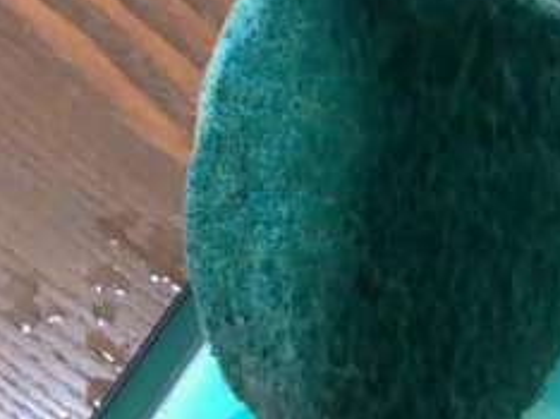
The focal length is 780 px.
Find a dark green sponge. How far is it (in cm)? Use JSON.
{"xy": [443, 173], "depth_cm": 7.2}
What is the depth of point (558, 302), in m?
0.07
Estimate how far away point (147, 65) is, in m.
0.18
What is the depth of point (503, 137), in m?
0.07
